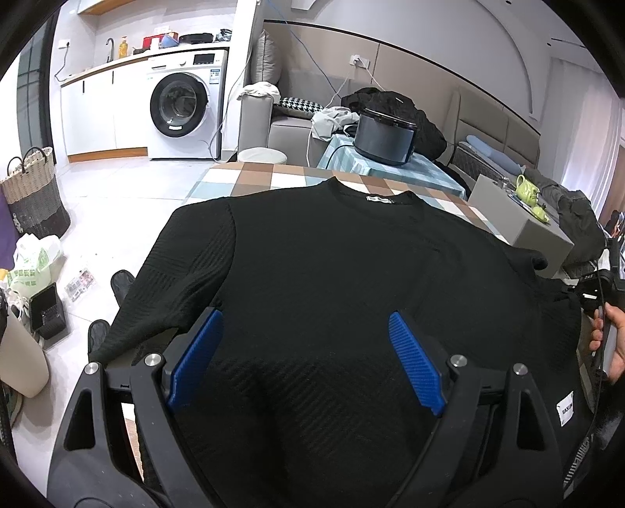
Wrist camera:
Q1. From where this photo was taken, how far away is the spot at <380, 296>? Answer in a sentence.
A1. The spot at <380, 296> appears at a camera distance of 9.9 inches.

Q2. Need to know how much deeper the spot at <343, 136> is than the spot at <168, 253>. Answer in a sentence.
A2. Seen from the camera, the spot at <343, 136> lies further off than the spot at <168, 253> by about 44.2 inches.

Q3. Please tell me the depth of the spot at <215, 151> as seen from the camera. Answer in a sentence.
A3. The distance from the camera to the spot at <215, 151> is 69.6 inches.

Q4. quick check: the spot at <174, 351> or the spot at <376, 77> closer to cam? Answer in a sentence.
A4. Of the spot at <174, 351> and the spot at <376, 77>, the lower depth value goes to the spot at <174, 351>.

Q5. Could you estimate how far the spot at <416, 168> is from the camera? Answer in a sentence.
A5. The range from the camera to the spot at <416, 168> is 43.7 inches.

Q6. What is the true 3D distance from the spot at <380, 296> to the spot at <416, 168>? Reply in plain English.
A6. Straight-line distance, the spot at <380, 296> to the spot at <416, 168>: 43.3 inches.

